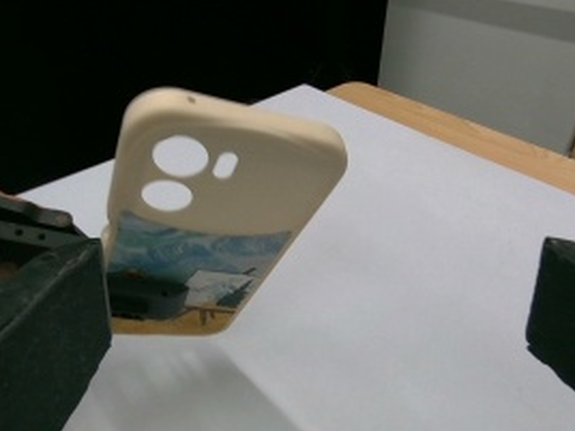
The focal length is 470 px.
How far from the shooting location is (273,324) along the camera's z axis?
0.320 m

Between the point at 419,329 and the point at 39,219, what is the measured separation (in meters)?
0.238

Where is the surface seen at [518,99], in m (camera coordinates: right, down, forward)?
(0.729, -0.366, 1.491)

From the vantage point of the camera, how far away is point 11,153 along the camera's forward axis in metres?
0.973

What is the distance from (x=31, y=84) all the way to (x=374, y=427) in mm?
984

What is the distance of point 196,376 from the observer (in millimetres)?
289

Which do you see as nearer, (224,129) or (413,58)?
(224,129)

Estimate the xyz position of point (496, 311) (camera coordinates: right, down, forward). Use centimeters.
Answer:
(14.3, 6.6, 32.0)

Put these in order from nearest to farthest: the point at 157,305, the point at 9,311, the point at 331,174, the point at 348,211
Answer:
the point at 9,311, the point at 331,174, the point at 157,305, the point at 348,211

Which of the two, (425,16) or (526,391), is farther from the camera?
(425,16)

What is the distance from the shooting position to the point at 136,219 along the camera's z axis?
0.179 meters

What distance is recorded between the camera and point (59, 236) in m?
0.221

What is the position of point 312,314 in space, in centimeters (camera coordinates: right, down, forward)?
(1.7, 6.9, 32.6)

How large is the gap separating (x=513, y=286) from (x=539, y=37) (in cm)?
129.9

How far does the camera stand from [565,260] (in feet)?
0.277

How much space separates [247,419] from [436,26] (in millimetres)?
1628

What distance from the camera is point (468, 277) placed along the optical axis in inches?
13.63

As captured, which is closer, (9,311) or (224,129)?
(9,311)

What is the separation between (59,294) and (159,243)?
12.4cm

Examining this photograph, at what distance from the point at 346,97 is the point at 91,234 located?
39.9cm

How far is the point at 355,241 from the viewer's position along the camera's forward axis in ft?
1.263

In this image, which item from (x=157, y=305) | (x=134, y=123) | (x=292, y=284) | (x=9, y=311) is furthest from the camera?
(x=292, y=284)

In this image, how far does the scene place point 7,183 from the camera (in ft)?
3.296
